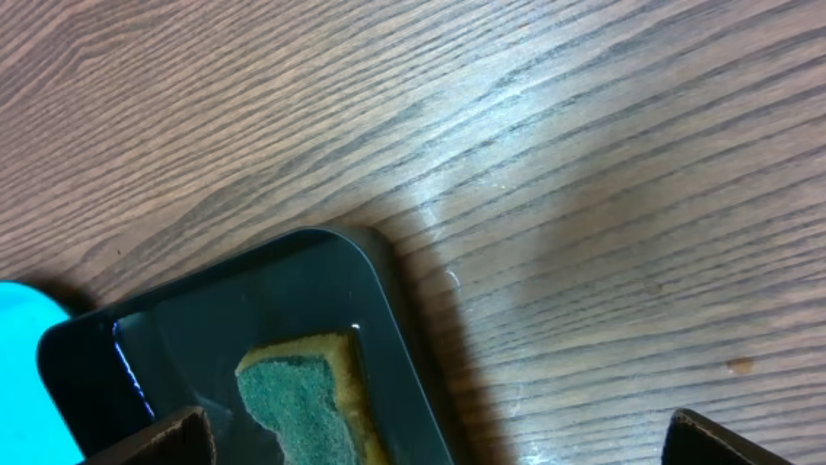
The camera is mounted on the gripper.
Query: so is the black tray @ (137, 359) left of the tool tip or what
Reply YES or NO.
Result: YES.
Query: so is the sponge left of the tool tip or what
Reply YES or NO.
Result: YES.
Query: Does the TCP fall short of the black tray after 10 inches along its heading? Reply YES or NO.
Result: NO.
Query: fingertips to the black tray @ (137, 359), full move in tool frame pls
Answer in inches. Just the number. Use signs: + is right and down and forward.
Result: (-7, 3, 6)
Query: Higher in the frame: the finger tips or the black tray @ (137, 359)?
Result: The black tray @ (137, 359).
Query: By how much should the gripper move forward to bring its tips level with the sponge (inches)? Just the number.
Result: 4
